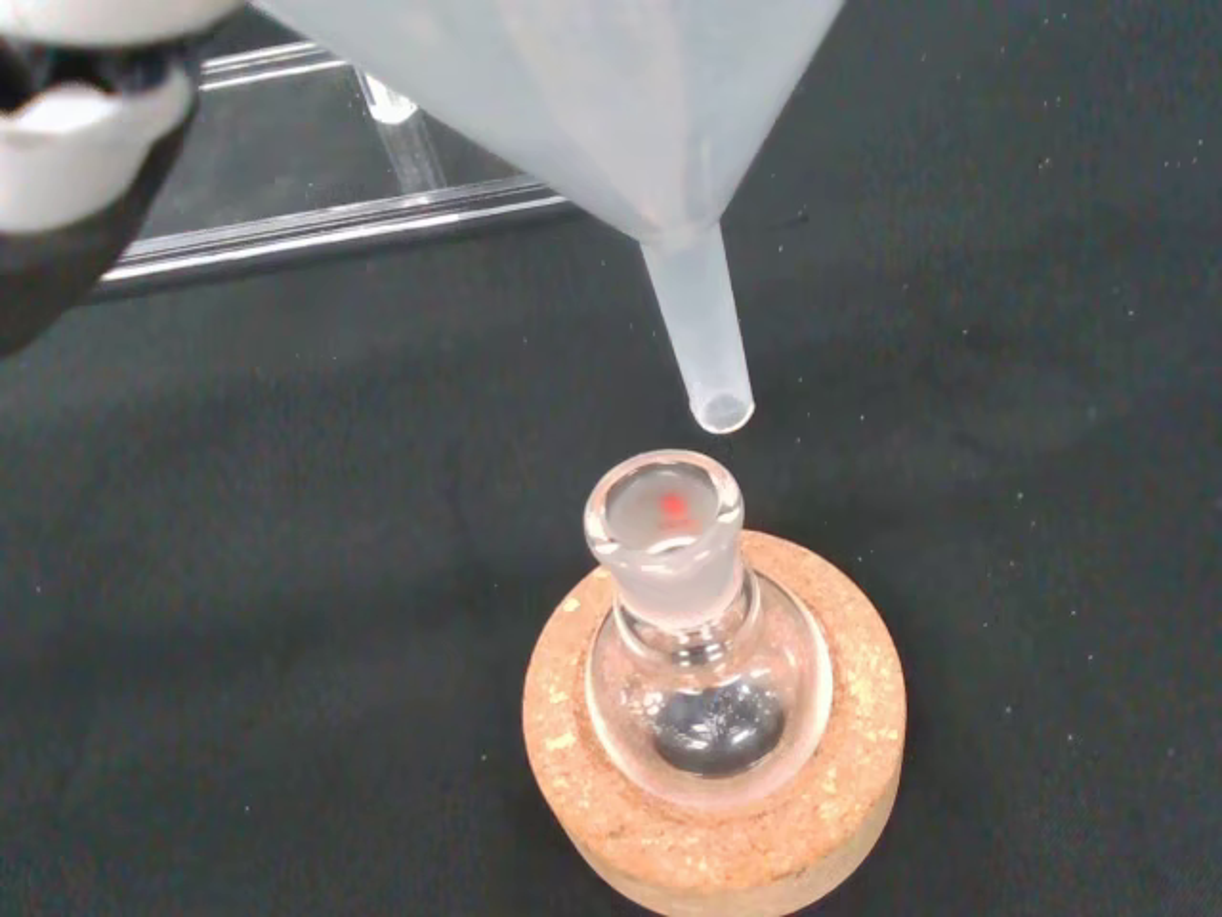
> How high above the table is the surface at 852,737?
0.030 m
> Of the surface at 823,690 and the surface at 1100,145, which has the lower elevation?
the surface at 1100,145
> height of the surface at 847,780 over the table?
0.030 m
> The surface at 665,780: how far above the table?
0.030 m
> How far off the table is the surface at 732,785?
0.030 m
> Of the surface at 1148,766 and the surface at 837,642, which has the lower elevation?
the surface at 1148,766
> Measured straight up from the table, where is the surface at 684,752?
0.034 m
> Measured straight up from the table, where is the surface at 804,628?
0.040 m
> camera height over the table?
0.253 m
